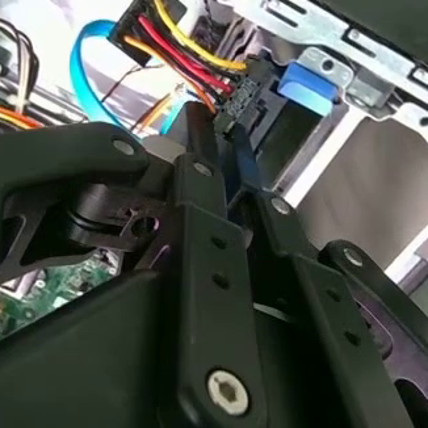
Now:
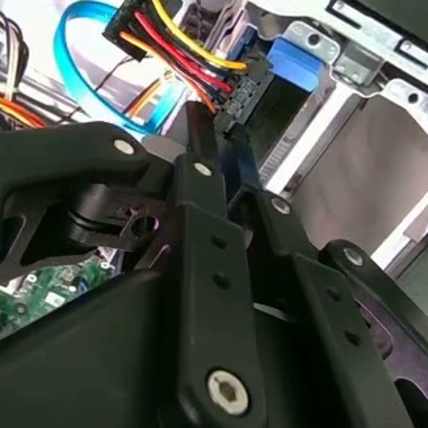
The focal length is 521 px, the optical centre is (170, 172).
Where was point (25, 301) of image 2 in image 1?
[33, 306]
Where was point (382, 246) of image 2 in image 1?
[393, 263]
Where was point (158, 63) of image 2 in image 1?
[165, 72]
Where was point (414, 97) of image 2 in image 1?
[425, 121]
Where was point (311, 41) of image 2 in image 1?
[325, 66]
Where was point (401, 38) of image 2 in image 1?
[414, 66]
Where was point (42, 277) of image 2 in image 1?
[50, 282]
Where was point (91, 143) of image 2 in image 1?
on the gripper
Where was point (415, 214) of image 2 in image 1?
[426, 234]
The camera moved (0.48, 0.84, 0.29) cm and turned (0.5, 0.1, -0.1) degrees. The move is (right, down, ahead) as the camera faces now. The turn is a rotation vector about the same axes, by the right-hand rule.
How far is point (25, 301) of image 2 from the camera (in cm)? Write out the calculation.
Match in image 1: (33, 306)
Lens distortion: small
With the camera's turn undone = (33, 306) rotated by (-0.5, -0.1, 0.1) degrees = (31, 311)
Disparity in y = 311 - 301 = 10 px
Pixels from centre = 311 - 172 = 139 px
Depth = (focal length * move down - pixels from centre * move ahead) / disparity = (521 * 0.84 - 139 * 0.29) / 10 = (437.64 - 40.31) / 10 = 397.33 / 10 = 39.7 cm
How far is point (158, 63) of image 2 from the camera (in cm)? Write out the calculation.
Match in image 1: (165, 72)
Lens distortion: small
With the camera's turn undone = (165, 72) rotated by (-0.5, -0.1, 0.1) degrees = (164, 77)
Disparity in y = 77 - 63 = 14 px
Pixels from centre = 77 - 172 = -95 px
Depth = (focal length * move down - pixels from centre * move ahead) / disparity = (521 * 0.84 - (-95) * 0.29) / 14 = (437.64 - (-27.55)) / 14 = 465.19 / 14 = 33.2 cm
